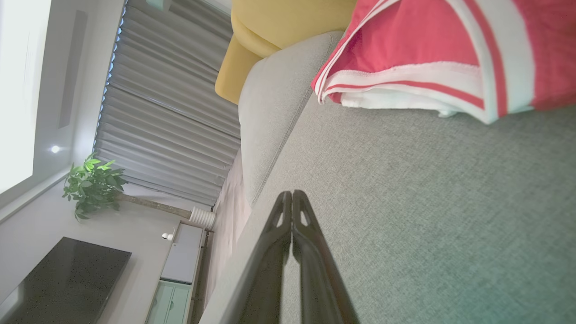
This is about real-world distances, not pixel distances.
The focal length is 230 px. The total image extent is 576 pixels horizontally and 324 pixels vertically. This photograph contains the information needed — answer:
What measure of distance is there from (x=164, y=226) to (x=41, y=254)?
126.9cm

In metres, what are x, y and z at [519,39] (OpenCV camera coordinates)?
(0.091, -0.048, 0.085)

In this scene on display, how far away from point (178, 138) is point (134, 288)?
7.195 ft

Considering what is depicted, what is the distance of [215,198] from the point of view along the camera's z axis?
4.11 meters

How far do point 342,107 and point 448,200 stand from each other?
0.539ft

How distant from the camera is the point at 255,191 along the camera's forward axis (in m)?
0.65

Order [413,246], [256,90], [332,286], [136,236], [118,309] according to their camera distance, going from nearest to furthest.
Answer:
[332,286] → [413,246] → [256,90] → [118,309] → [136,236]

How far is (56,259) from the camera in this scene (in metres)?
2.03

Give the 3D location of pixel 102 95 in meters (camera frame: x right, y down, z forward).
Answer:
(-2.570, -0.919, 3.115)

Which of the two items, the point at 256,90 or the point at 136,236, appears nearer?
the point at 256,90

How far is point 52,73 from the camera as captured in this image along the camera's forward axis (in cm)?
247.3

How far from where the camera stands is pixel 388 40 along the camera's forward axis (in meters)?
0.16

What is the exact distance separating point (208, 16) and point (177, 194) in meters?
2.79

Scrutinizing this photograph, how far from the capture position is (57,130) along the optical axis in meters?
2.87

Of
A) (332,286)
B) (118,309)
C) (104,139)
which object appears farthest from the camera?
(104,139)

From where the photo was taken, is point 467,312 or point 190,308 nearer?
point 467,312

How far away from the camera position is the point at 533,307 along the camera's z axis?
0.08m

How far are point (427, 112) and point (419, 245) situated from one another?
0.09 meters

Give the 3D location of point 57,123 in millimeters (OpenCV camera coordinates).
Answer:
(-2986, -503, 2834)

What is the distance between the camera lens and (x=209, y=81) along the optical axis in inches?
132.71

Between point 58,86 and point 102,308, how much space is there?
8.498 ft

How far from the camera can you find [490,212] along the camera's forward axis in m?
0.10

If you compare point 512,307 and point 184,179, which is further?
point 184,179
